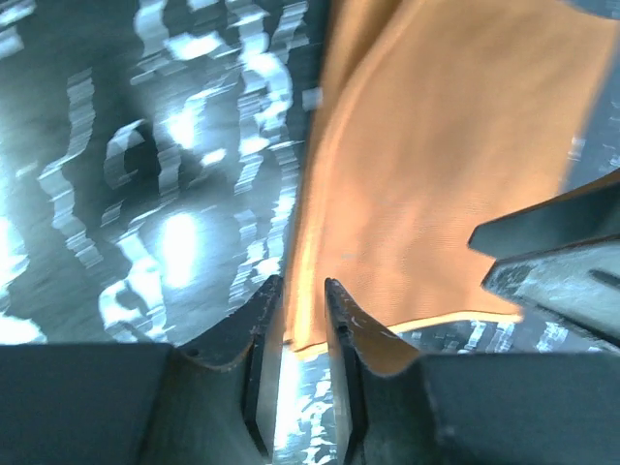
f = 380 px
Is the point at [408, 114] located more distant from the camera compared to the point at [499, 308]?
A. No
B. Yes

A

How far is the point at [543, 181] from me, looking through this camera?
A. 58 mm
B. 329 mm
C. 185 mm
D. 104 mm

B

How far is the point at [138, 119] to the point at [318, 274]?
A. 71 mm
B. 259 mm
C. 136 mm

C

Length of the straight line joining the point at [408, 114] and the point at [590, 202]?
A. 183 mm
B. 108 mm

B

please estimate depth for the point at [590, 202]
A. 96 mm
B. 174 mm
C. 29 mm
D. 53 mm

B

